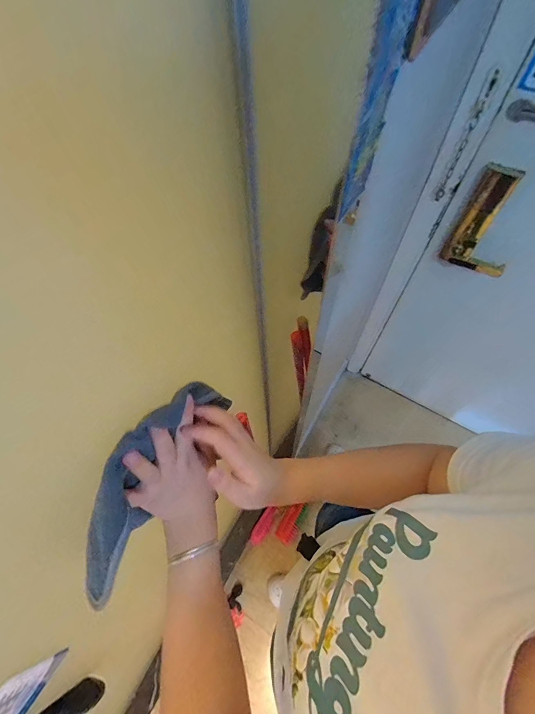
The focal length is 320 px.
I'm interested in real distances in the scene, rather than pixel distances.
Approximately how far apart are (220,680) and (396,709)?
191mm

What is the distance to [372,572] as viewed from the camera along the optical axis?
0.815ft

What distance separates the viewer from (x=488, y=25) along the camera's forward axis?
0.564 meters

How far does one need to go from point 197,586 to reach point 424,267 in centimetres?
101.6

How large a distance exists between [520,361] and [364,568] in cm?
116.8

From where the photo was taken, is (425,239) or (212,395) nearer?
(212,395)

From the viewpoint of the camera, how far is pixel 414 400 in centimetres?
157.0

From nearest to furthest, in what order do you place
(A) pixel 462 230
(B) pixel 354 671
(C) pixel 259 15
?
(B) pixel 354 671 → (C) pixel 259 15 → (A) pixel 462 230

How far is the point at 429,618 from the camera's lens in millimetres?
207

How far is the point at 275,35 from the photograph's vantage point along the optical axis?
0.325 meters

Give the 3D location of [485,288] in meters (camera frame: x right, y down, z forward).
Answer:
(0.610, -0.193, 0.904)

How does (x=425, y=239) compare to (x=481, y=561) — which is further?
(x=425, y=239)

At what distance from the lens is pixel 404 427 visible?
1.532 metres

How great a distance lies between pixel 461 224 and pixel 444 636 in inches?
36.16

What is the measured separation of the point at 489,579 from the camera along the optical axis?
0.211m

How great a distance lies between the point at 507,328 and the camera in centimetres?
101.6

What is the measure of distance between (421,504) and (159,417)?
24.8cm

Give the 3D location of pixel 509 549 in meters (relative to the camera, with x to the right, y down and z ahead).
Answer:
(0.162, 0.129, 0.217)

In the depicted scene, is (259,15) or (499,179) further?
(499,179)

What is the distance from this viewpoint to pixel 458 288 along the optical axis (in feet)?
3.196

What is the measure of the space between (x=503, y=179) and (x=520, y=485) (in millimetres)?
779

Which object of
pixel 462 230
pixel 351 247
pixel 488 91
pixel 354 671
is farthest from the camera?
pixel 351 247

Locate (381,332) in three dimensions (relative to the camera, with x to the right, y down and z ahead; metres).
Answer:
(0.488, -0.104, 1.386)
